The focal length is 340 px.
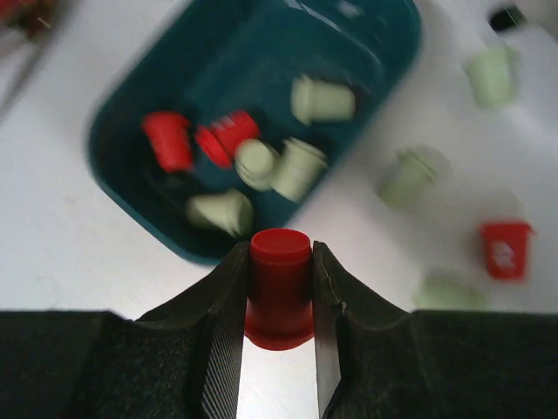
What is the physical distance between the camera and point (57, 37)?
0.33 m

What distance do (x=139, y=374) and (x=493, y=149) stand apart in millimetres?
319

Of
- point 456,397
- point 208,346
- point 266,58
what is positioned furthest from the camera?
point 266,58

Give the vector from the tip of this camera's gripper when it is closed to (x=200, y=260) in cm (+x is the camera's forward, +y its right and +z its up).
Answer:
(7.8, -4.8, -1.4)

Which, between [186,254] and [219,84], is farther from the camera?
[219,84]

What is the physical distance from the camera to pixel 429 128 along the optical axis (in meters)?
0.29

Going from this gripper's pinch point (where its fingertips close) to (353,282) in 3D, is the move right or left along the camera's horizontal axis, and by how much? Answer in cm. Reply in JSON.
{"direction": "right", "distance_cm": 2.6}

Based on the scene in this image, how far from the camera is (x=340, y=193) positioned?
0.951 feet

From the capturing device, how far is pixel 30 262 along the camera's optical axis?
12.04 inches

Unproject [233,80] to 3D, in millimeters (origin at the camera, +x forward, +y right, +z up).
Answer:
(308, -44, 118)

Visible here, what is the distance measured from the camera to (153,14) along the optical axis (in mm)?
328

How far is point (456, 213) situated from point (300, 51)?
19.5cm

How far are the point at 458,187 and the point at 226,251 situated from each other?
197mm

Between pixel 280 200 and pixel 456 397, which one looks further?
pixel 280 200

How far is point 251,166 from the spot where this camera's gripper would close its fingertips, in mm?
119

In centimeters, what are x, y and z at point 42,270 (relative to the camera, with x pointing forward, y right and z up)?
(30.4, -21.5, -5.2)

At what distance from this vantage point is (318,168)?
267 millimetres

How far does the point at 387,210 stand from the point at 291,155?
9.3 centimetres

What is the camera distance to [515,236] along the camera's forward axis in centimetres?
24.5

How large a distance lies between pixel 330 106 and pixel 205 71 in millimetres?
121

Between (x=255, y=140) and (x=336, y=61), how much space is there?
0.338 ft

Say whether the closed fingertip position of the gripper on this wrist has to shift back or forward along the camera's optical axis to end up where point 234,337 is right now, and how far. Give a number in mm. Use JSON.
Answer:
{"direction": "back", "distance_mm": 59}

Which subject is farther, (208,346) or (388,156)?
(388,156)

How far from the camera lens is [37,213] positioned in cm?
31.1

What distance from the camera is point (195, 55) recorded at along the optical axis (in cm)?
28.8

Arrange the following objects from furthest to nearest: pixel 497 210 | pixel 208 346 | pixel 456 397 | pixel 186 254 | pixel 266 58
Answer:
pixel 266 58 > pixel 497 210 > pixel 186 254 > pixel 208 346 > pixel 456 397

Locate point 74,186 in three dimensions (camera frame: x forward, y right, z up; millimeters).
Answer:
(312, -190, 23)
